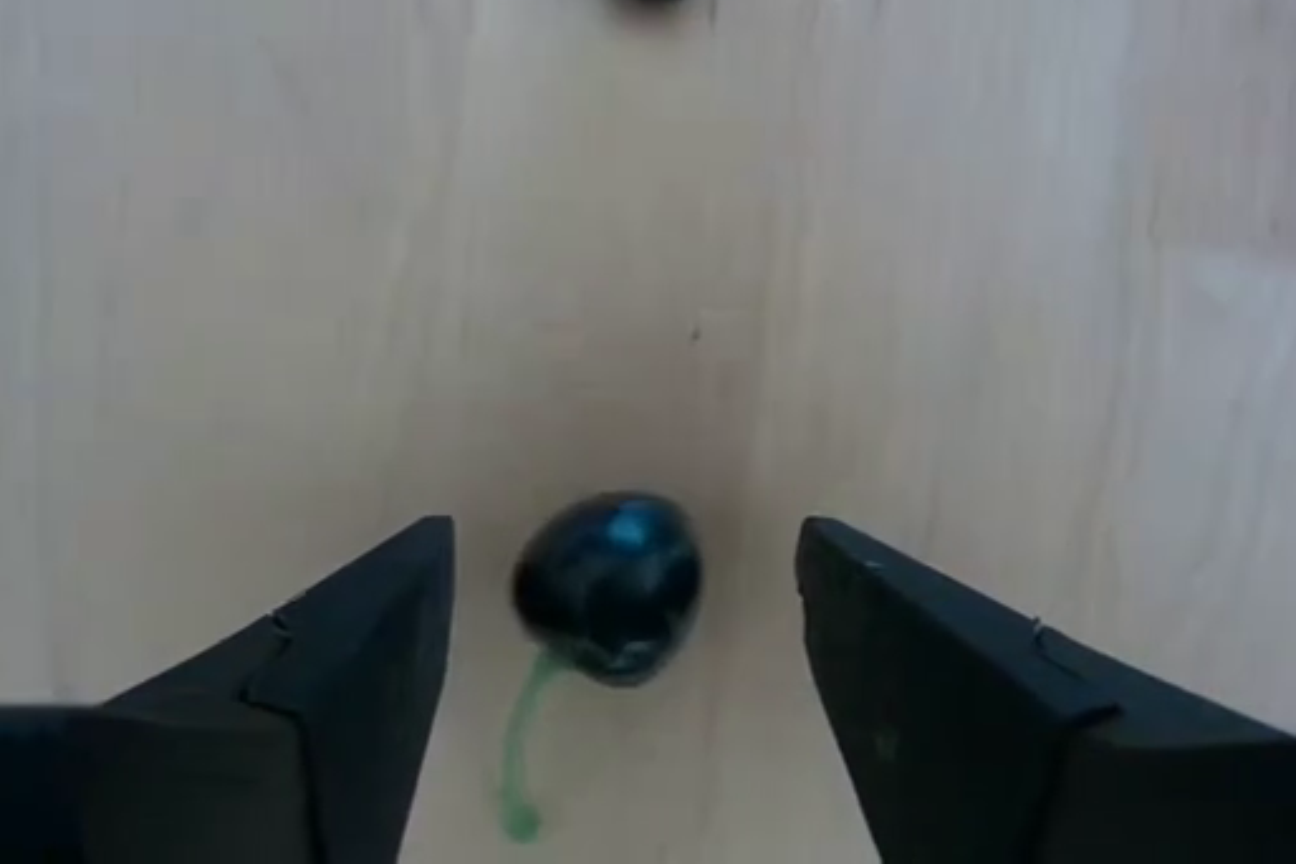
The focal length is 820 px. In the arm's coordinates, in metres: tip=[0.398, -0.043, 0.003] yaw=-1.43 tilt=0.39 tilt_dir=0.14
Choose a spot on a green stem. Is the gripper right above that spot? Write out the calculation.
Green stem: pixel (516, 812)
Spot straight below the gripper: (631, 559)
Gap right in the image ≈ -0.016 m
Gap up in the image ≈ -0.038 m
Image right, in the arm's axes = (cos(yaw), sin(yaw)) = (cos(-1.43), sin(-1.43)) = (0.140, -0.990)
Image up, in the arm's axes = (-sin(yaw), cos(yaw)) = (0.990, 0.140)
Move = gap right × image right + gap up × image up = -0.016 × (0.140, -0.990) + (-0.038) × (0.990, 0.140) = (-0.040, 0.011) m
Goal = tip + move = (0.398, -0.043) + (-0.040, 0.011) = (0.358, -0.032) m
Length of the move = √((-0.040)² + 0.011²) = 0.041 m
Lined up (within 0.02 m)? 0.041 ≥ 0.02, so no
